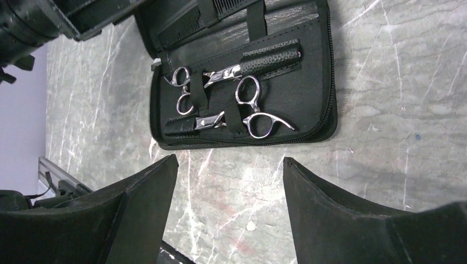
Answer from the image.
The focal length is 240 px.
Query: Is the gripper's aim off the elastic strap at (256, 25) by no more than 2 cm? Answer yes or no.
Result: No
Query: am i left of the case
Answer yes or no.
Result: No
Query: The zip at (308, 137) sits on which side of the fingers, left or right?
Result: The side of the gripper that the zip at (308, 137) is on is the right.
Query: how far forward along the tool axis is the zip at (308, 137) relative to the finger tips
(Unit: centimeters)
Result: The remaining forward travel before the fingers are even with the zip at (308, 137) is 3.0 cm.
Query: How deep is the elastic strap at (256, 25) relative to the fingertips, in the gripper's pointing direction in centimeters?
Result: For the fingertips to be even with the elastic strap at (256, 25), the arm must advance 12.4 cm.
